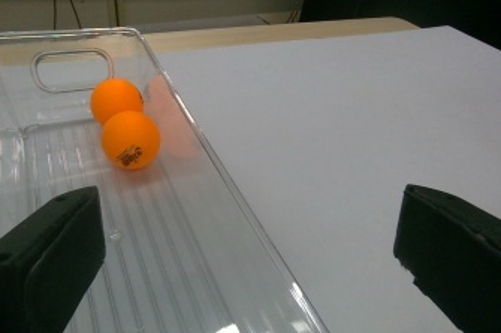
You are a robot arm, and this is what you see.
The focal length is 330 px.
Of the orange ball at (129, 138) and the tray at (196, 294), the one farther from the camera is the orange ball.
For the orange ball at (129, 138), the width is 4 cm.
